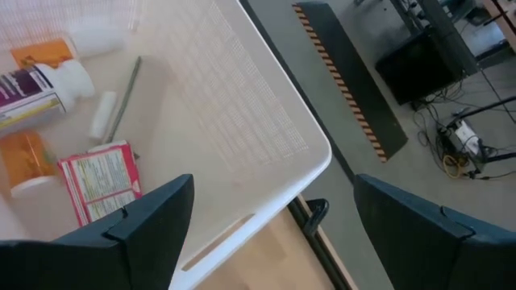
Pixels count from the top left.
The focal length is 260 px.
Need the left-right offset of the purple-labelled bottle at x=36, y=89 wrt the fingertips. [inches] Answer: 10.7 inches to the left
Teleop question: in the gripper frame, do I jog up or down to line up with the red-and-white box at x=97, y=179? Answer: Down
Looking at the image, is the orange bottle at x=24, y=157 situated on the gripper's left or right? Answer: Left
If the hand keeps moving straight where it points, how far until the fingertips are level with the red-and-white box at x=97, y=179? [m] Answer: 0.183 metres
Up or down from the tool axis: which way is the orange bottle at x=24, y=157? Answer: Down
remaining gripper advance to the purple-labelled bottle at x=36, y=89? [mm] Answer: 213 millimetres
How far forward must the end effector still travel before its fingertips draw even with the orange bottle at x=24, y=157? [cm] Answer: 17.7 centimetres
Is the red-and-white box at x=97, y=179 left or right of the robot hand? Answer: Left
